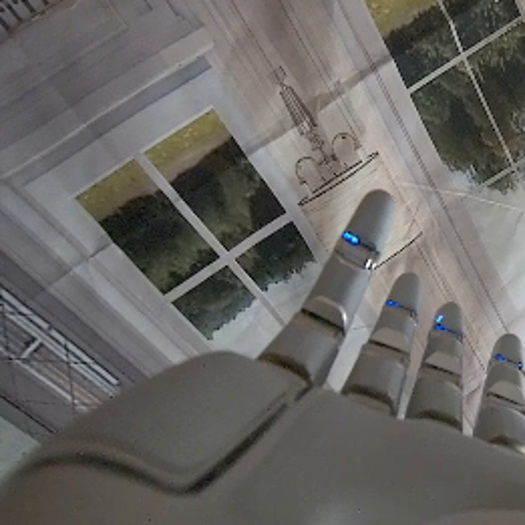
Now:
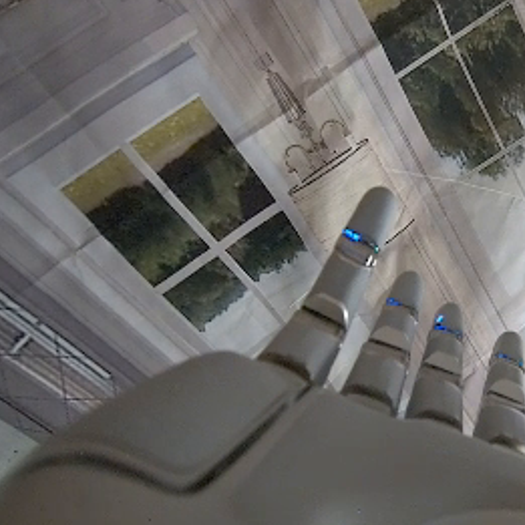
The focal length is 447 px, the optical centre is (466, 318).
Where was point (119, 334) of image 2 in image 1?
[128, 341]
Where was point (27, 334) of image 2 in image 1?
[37, 339]
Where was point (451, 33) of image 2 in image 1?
[463, 49]
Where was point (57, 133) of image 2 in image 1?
[73, 143]
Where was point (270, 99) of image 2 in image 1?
[283, 112]
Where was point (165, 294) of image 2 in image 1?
[174, 302]
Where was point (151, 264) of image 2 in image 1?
[162, 272]
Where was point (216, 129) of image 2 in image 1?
[229, 141]
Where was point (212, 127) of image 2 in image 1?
[225, 139]
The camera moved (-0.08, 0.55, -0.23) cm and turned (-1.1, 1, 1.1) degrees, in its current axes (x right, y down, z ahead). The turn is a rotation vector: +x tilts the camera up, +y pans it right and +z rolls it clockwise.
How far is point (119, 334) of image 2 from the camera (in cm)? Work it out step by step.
Match in image 1: (128, 341)
Lens distortion: small
Corrected for the turn = (128, 341) rotated by (1.1, -1, -1.1) degrees = (116, 339)
Shift in y = 339 - 334 = 5 px, too small to triangulate
Depth ≈ 51.7 cm
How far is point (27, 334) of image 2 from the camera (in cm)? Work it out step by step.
Match in image 1: (37, 339)
Lens distortion: small
Corrected for the turn = (37, 339) rotated by (1.1, -1, -1.1) degrees = (23, 339)
Shift in y = 339 - 334 = 5 px, too small to triangulate
Depth ≈ 47.3 cm
